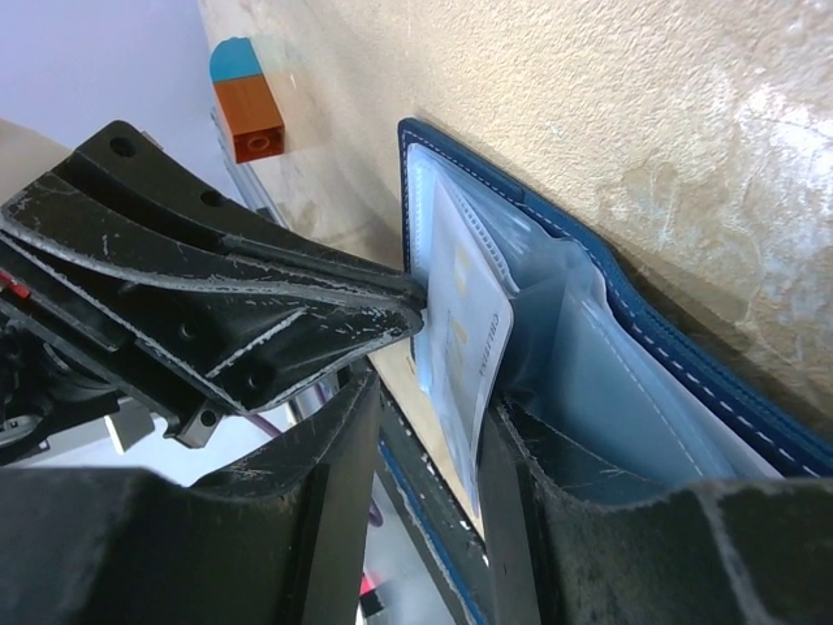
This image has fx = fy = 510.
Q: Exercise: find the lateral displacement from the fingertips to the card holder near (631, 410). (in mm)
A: right 38 mm
